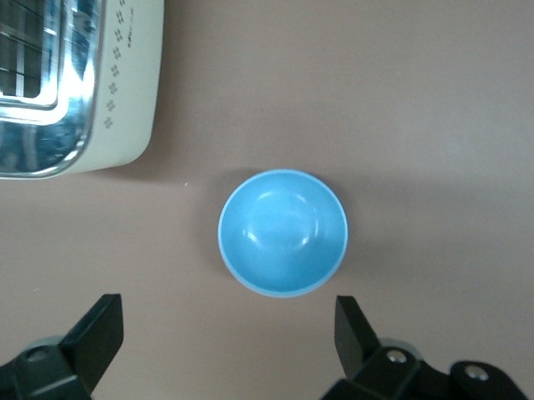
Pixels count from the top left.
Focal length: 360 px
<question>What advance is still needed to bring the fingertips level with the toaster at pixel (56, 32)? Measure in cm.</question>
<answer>9.0 centimetres.</answer>
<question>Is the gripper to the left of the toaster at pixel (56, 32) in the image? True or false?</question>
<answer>False.</answer>
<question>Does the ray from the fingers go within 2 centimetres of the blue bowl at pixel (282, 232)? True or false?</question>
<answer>False.</answer>
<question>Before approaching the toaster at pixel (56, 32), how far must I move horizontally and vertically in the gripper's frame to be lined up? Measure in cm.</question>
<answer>Left by 12.1 centimetres; up by 15.5 centimetres.</answer>
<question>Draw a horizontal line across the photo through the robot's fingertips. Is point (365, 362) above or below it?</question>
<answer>Below.</answer>
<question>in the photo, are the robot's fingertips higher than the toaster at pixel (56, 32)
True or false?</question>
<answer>False.</answer>
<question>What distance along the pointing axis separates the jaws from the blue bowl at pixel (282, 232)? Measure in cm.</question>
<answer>25.5 centimetres.</answer>
